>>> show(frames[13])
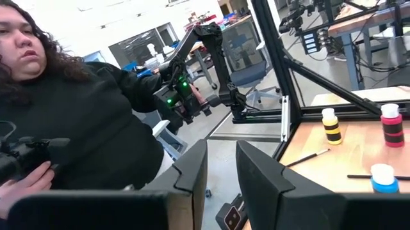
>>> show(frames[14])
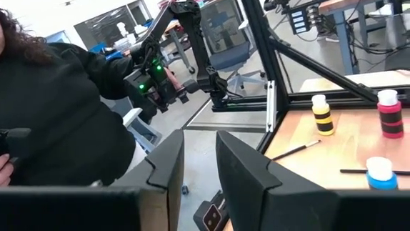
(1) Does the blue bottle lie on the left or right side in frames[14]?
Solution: Right.
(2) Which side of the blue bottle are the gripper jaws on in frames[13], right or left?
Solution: Left.
